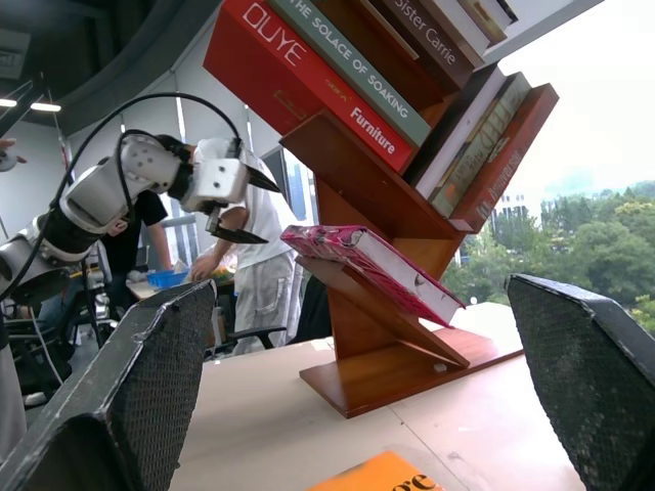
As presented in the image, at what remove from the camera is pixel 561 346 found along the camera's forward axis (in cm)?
7.9

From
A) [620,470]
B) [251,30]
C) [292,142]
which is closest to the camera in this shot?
[620,470]

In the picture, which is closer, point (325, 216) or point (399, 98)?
point (399, 98)

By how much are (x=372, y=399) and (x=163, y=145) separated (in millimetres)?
363

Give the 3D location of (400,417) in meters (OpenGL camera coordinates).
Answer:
(0.080, -0.175, -0.409)

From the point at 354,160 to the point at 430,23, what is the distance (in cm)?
16.2

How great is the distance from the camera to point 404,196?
0.45 meters

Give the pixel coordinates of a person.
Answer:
(260,262)

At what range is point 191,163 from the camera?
0.46m

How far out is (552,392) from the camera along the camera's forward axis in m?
0.08

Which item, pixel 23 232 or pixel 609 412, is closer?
pixel 609 412

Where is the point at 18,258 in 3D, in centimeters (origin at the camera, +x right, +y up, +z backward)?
(-32.3, -1.3, -42.6)

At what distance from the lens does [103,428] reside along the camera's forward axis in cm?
5.6

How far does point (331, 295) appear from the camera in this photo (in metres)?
0.57

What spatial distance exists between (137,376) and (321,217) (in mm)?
507

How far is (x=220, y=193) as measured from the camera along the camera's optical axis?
43.9cm

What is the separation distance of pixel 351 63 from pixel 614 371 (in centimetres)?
39.2

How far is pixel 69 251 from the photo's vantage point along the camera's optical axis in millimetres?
438
